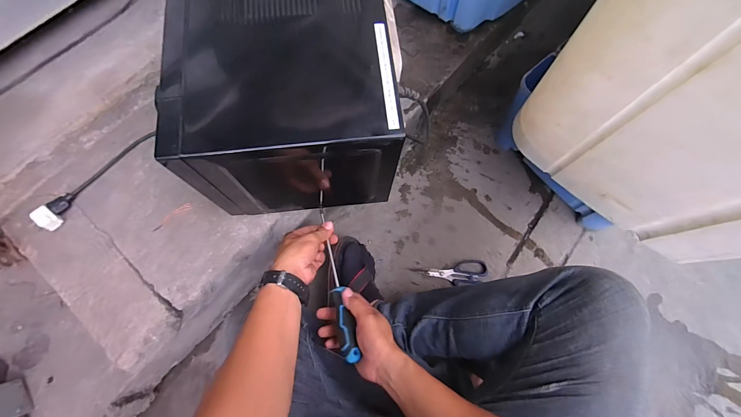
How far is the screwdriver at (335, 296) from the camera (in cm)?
55.9
